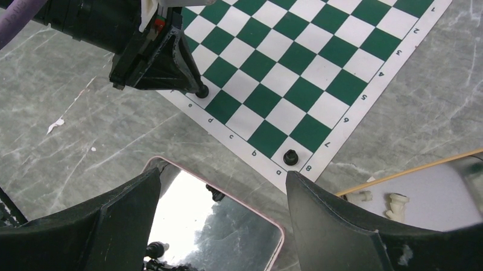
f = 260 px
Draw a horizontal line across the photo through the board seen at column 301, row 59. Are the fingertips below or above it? below
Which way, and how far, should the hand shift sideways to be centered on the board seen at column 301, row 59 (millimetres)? right by 96 mm
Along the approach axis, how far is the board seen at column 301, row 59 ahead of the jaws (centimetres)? about 22.6 cm
